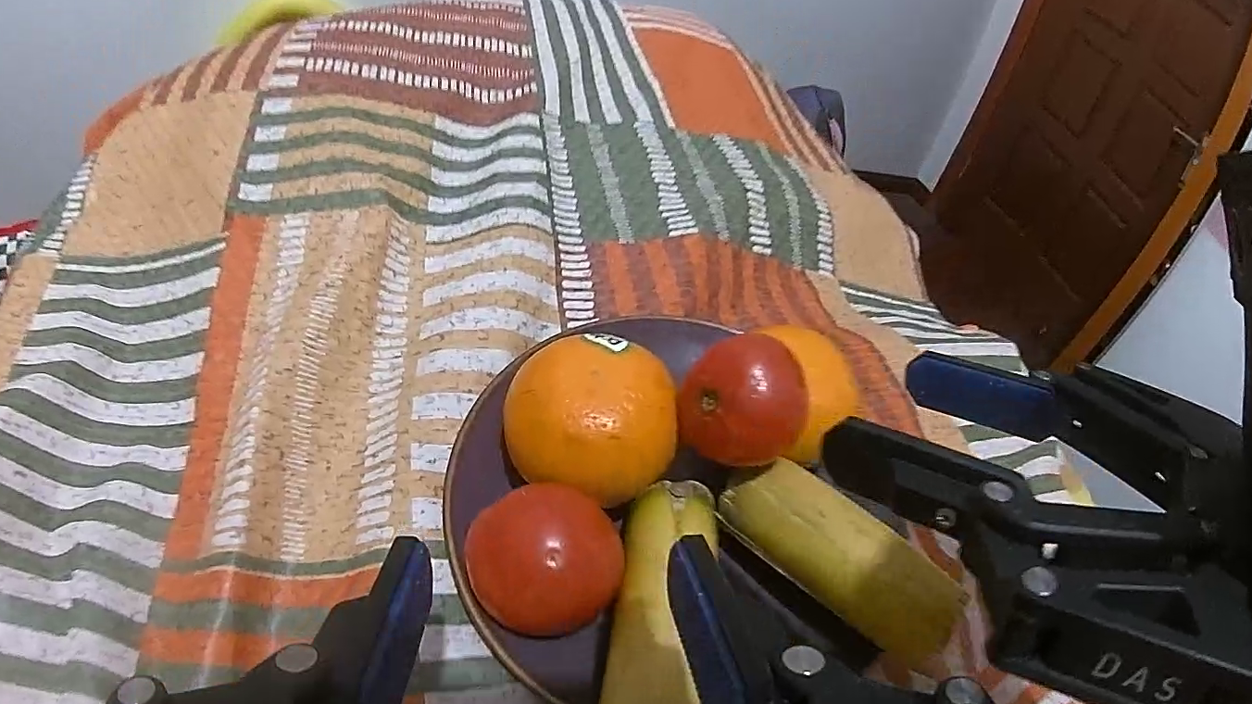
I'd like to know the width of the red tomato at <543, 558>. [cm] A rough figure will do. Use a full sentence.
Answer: The physical width of the red tomato at <543, 558> comes out to 5 cm.
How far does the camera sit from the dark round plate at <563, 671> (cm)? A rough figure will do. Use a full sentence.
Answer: The dark round plate at <563, 671> lies at roughly 17 cm from the camera.
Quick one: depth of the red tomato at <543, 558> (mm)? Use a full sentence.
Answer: The red tomato at <543, 558> sits 166 mm from the camera.
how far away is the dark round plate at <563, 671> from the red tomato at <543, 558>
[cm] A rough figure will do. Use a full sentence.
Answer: In the real scene, the red tomato at <543, 558> and the dark round plate at <563, 671> are separated by 4 cm, point to point.
